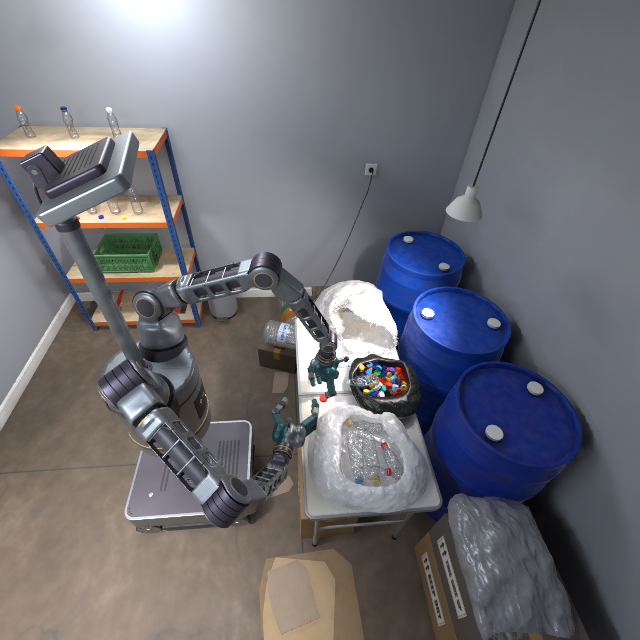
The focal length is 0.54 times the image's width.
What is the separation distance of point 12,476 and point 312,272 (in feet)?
8.41

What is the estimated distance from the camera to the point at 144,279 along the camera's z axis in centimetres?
274.5

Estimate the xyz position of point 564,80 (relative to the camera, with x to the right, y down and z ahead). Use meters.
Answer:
(1.180, -1.156, 1.733)

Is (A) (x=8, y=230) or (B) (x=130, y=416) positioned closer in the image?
(B) (x=130, y=416)

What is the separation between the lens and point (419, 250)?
8.387ft

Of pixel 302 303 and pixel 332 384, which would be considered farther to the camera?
pixel 332 384

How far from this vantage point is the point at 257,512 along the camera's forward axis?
2.13m

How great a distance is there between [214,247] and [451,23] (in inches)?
87.75

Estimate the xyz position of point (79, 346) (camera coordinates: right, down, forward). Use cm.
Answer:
(-197.6, 21.8, 294.9)

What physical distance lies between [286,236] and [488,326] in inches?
69.43

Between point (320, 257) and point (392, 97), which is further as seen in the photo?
point (320, 257)

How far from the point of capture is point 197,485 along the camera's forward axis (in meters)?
1.02

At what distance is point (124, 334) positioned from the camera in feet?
4.04

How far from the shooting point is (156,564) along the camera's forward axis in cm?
192.7

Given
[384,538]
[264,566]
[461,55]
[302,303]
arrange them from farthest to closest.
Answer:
[461,55] > [384,538] > [264,566] > [302,303]

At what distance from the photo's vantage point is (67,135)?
87.08 inches

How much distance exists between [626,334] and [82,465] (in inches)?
117.97

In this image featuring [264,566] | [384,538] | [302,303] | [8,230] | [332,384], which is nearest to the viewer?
[302,303]

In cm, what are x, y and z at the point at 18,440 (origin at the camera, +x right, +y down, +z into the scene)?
(-199.2, 79.6, 237.2)

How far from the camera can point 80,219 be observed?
2.40m

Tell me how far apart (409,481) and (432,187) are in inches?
88.45

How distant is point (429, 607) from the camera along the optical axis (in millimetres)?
1829

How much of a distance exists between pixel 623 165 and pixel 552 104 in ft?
1.95
